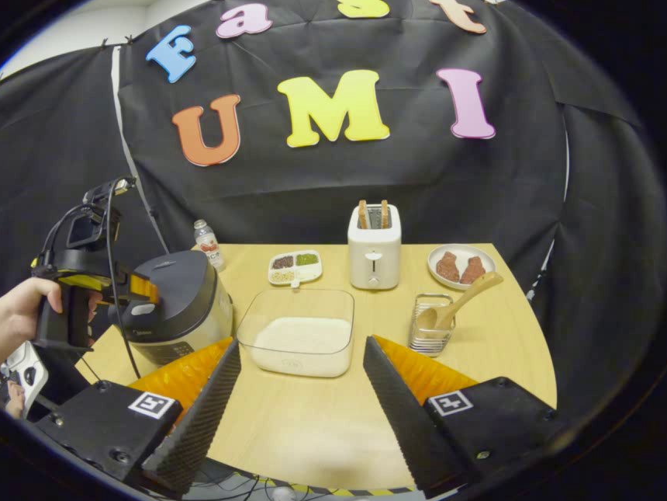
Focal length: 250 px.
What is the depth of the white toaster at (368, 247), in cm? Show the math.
Real size ~ 12.3 cm
Opposite edges: (348, 247), (400, 247)
Size in pixels = 400 - 348 = 52 px
Depth = focal length * real size / size in pixels = 250 * 12.3 / 52 = 59.1 cm
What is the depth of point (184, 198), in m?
0.998
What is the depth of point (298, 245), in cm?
90.9
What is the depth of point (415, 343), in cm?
40.4
